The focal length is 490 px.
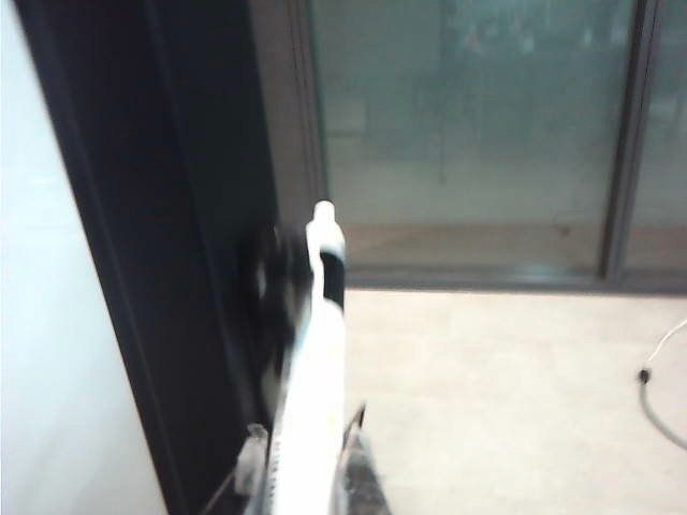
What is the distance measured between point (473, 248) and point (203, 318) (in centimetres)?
192.7

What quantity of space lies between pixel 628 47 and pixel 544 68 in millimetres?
258

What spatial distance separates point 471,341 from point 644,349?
563mm

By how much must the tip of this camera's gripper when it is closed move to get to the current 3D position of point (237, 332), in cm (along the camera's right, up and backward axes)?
(-1.4, 2.1, -0.6)

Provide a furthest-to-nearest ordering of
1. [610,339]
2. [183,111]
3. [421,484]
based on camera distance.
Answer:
[610,339] → [421,484] → [183,111]

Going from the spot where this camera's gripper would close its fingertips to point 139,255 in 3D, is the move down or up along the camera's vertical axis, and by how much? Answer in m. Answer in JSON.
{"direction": "up", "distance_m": 0.037}

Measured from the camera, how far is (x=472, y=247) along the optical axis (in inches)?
76.82

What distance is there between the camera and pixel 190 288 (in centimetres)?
9.5

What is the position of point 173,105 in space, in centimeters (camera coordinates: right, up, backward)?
(-2.9, 2.5, -8.1)

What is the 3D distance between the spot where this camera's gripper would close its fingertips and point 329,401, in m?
0.011

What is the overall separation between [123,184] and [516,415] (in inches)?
57.84

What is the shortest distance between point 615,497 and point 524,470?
20.2cm

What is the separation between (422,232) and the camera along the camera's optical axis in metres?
1.951

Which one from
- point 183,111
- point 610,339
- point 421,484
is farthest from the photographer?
point 610,339

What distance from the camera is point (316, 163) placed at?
185.5 centimetres

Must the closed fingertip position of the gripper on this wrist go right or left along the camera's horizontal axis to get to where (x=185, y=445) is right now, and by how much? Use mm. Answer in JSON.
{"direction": "left", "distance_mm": 29}

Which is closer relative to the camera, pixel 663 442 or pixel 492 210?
pixel 663 442

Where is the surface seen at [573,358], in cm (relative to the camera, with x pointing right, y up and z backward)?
(73.4, -33.7, -160.6)

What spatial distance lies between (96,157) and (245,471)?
0.062 m

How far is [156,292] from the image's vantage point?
0.098 meters

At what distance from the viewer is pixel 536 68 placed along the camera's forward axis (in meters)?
1.639

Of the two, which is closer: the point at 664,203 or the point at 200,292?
the point at 200,292

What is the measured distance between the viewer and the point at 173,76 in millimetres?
80

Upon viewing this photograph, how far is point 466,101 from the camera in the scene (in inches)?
67.44

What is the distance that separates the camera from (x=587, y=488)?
115.3 cm

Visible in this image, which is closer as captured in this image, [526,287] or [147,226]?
[147,226]

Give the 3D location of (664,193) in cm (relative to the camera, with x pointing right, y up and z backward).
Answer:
(113.6, 22.5, -176.7)
